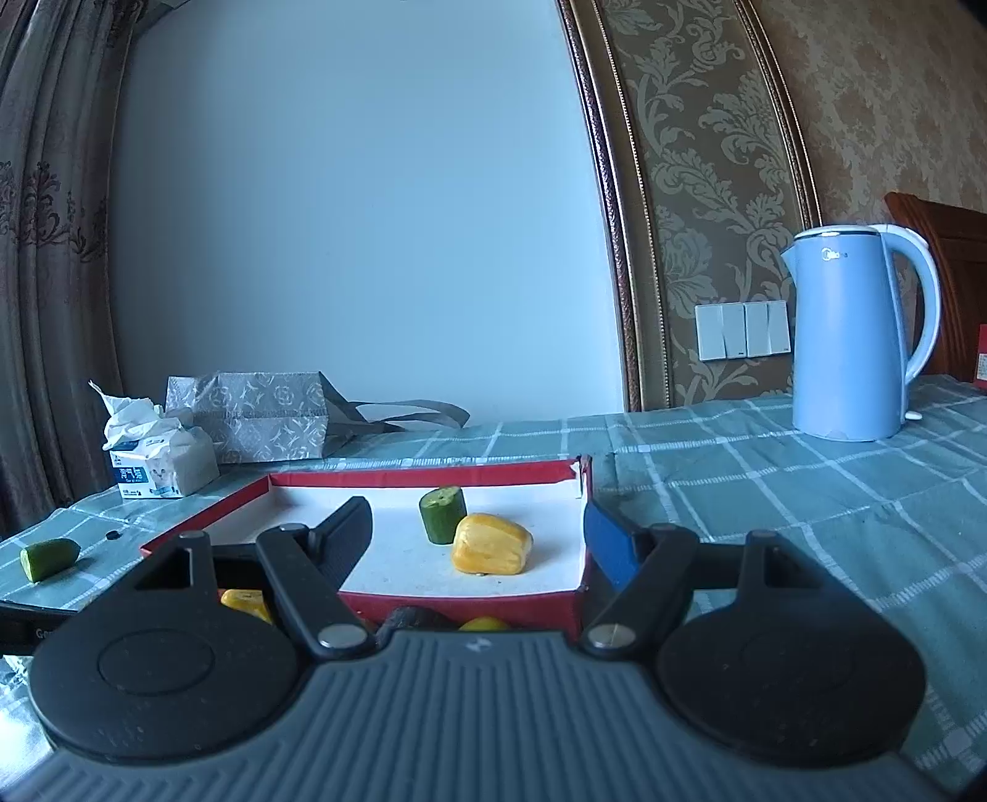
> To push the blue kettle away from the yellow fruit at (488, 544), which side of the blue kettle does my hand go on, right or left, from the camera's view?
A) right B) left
B)
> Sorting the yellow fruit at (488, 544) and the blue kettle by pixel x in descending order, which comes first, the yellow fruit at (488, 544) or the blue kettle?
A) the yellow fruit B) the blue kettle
B)
